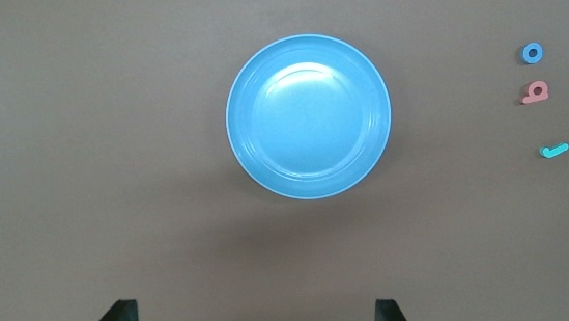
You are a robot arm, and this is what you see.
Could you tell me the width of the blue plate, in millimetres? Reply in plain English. Measured across, the blue plate comes to 197 millimetres.
